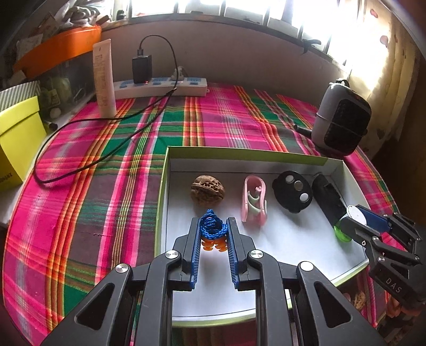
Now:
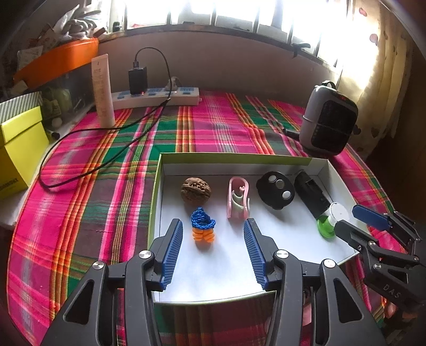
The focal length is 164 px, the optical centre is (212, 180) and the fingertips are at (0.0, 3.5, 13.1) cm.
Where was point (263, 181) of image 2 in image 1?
[279, 181]
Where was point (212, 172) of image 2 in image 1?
[224, 169]
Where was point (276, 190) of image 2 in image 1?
[293, 192]
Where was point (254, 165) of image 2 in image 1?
[269, 163]
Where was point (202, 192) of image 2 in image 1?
[215, 193]
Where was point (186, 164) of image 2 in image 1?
[196, 160]
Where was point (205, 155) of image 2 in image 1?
[216, 150]
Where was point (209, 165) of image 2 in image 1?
[221, 161]
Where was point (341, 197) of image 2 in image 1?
[354, 200]
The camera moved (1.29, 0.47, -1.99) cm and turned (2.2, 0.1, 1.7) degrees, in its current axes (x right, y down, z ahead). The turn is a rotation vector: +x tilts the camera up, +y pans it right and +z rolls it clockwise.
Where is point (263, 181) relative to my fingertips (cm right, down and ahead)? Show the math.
Match in image 1: (279, 181)
Lens distortion: too large to triangulate
Depth by eye ≈ 18.7 cm
Right of the camera = (x − centre x) × depth ÷ focal length = (263 − 212) × 18.7 ÷ 164 = 5.8 cm
Down from the camera = (y − centre y) × depth ÷ focal length = (181 − 180) × 18.7 ÷ 164 = 0.1 cm
Offset = (right, down, depth) − fingertips = (5.8, 0.1, 18.7) − (0.0, 3.5, 13.1) = (5.8, -3.4, 5.6) cm
Between the fingers? no
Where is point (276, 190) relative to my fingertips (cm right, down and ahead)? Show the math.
Match in image 1: (293, 192)
Lens distortion: too large to triangulate
Depth by eye ≈ 17.6 cm
Right of the camera ≈ 7.2 cm
Down from the camera ≈ 1.2 cm
Offset = (right, down, depth) − fingertips = (7.2, 1.2, 17.6) − (0.0, 3.5, 13.1) = (7.2, -2.3, 4.5) cm
Between the fingers? no
